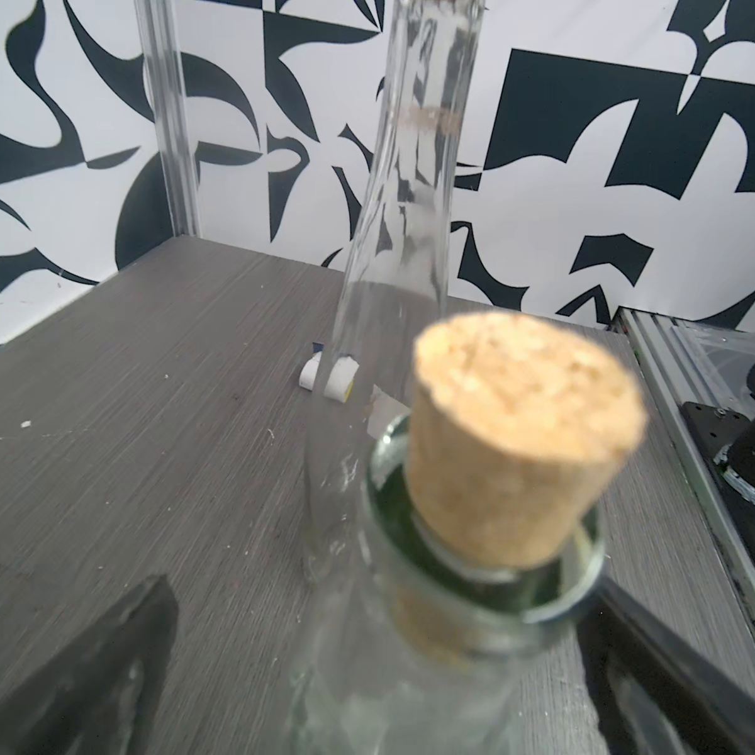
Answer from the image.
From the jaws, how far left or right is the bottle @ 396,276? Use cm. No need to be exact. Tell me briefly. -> 1 centimeter right or so.
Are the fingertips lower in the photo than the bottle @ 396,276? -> Yes.
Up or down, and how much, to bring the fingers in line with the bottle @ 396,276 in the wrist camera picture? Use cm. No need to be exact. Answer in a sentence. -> It's 4 centimeters up.
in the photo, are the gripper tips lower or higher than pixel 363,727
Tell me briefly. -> The gripper tips are higher in the photo.
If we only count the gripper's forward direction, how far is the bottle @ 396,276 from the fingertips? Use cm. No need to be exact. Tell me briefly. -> Estimated 10 centimeters.
